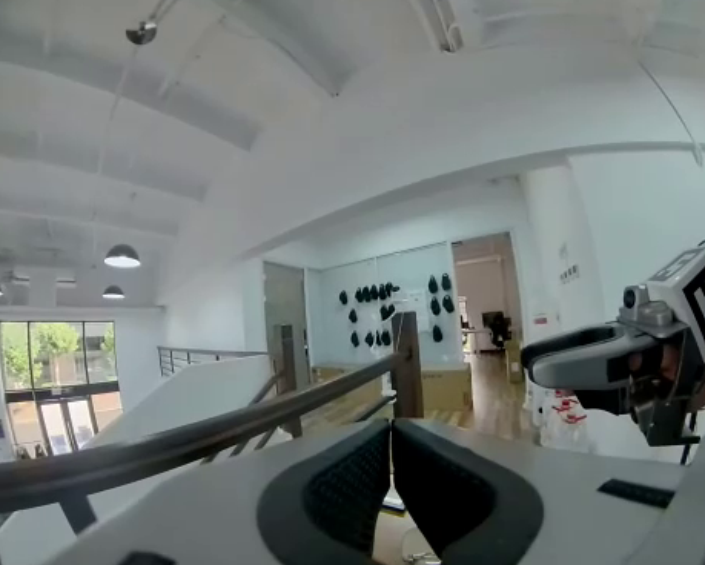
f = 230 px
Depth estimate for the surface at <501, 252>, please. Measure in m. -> 5.38 m
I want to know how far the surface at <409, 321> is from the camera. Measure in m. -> 1.50 m
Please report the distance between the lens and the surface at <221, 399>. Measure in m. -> 1.73 m
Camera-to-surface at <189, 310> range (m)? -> 4.04 m
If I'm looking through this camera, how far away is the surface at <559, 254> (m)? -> 1.50 m
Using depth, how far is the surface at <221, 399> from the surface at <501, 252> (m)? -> 6.48 m
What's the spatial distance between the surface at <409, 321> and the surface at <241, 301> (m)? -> 2.45 m
